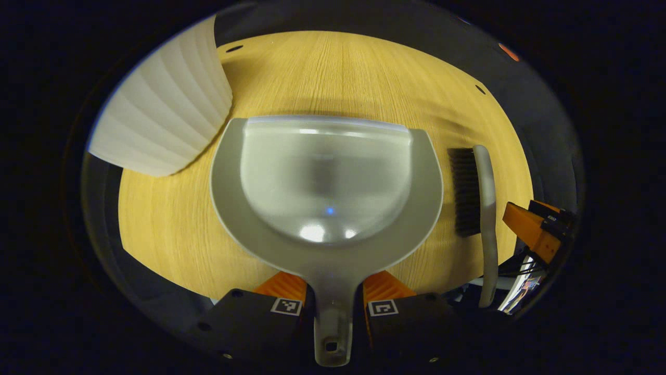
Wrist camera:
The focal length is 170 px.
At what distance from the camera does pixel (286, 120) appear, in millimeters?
About 140 mm
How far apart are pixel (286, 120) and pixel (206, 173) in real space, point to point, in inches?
About 4.2 in
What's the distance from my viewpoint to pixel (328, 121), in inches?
About 5.7 in
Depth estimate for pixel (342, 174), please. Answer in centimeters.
About 14.8 cm
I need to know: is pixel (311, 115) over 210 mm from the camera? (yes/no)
No
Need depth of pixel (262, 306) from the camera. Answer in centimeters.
About 5.8 cm
